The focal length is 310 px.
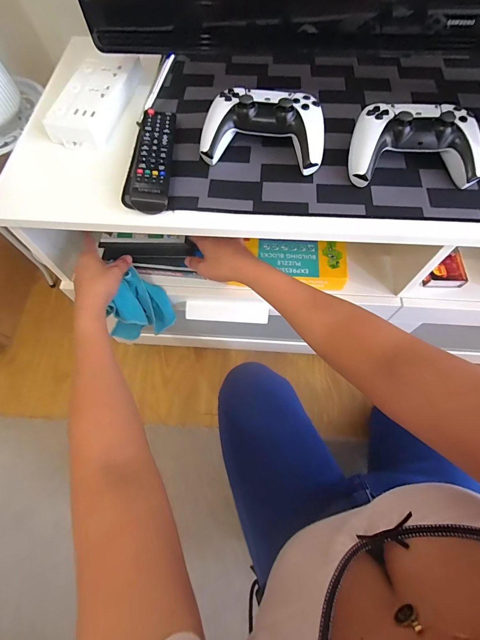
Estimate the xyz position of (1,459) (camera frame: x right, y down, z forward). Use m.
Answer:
(-0.552, 0.324, 0.717)

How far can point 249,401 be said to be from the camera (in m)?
0.586

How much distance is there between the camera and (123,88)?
0.441 m

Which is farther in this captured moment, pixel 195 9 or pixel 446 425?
pixel 195 9

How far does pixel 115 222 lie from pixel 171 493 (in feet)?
1.988

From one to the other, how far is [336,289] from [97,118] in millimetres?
434

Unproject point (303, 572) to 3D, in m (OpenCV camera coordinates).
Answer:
(0.050, 0.201, 0.247)

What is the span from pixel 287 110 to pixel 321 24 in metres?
0.236

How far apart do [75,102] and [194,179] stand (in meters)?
0.201

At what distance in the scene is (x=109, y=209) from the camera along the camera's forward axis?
1.271 feet

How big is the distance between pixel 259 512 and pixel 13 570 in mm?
578

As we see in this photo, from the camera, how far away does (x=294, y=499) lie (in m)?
0.505

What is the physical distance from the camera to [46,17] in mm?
570

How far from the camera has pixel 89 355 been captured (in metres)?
0.365

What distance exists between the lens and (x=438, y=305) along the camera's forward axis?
0.539 metres

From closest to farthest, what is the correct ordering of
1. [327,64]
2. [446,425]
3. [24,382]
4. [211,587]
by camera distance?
[446,425], [327,64], [211,587], [24,382]

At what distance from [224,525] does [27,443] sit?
1.647ft

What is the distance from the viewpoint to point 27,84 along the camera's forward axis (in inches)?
22.29

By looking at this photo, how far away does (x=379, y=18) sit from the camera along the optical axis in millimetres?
429

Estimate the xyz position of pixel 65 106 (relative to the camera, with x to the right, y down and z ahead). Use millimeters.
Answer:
(-234, -286, 415)

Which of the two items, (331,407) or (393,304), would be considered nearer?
(393,304)

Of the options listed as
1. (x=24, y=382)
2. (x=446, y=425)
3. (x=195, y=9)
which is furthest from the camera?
(x=195, y=9)

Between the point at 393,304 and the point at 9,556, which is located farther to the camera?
the point at 9,556
